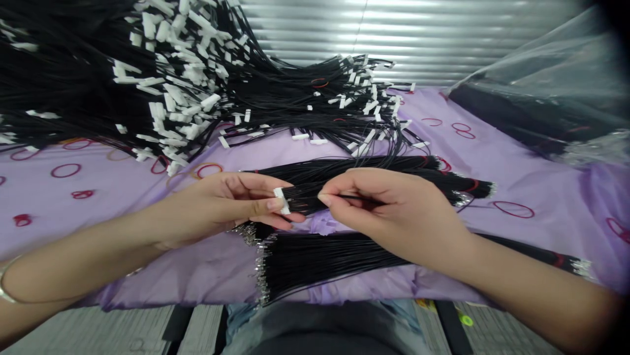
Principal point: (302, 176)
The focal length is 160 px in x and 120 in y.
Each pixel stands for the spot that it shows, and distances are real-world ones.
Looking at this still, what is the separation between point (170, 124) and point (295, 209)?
0.281 meters

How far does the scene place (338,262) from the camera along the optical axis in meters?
0.157

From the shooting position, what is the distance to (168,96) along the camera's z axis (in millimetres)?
228

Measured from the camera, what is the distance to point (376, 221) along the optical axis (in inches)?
4.11

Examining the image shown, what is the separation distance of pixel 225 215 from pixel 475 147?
0.417 m

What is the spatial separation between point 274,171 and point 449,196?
23.4 centimetres

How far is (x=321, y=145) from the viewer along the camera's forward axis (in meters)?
0.285

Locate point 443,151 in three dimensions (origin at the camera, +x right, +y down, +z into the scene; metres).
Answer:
(0.255, -0.061, 0.281)

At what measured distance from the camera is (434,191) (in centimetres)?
9.0

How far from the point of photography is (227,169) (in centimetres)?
24.3

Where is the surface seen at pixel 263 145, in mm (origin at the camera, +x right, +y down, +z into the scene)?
(-71, -77, 282)

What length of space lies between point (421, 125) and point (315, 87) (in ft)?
0.818

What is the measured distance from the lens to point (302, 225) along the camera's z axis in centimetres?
19.0

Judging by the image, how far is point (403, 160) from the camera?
0.211 m

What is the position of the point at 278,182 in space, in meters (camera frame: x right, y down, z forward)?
(-0.023, 0.007, 0.145)

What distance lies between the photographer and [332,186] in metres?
0.123

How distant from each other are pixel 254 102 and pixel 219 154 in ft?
0.531
